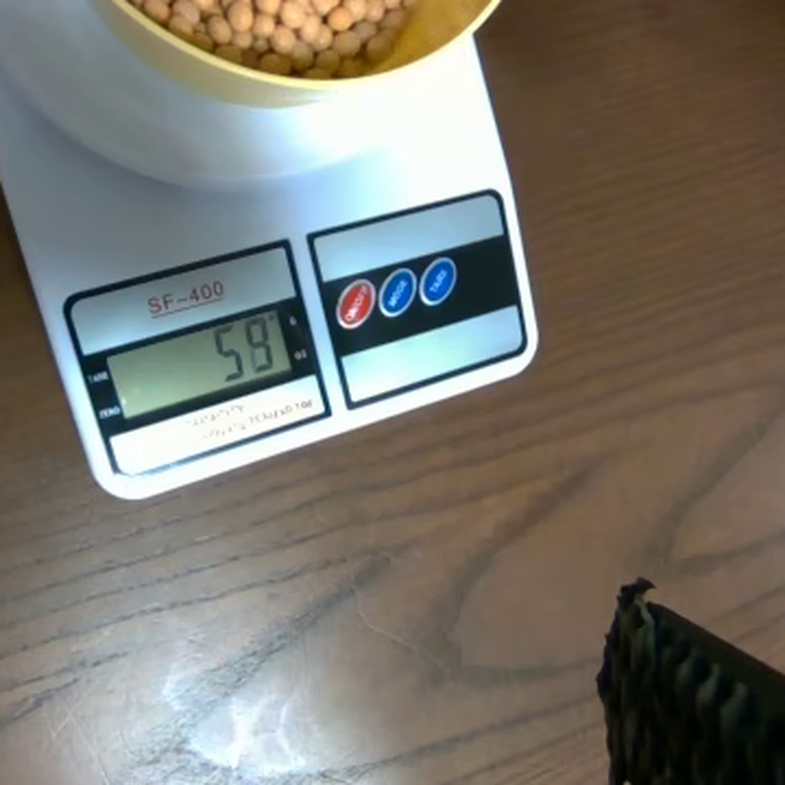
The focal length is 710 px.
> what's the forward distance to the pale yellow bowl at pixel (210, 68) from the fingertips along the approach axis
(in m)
0.087
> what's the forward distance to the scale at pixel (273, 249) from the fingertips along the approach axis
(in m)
0.136
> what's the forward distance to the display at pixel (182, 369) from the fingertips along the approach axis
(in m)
0.117
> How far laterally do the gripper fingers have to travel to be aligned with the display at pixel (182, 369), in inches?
left 1.2
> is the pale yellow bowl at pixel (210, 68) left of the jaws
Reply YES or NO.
YES.
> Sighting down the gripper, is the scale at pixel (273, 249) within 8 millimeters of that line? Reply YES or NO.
NO.
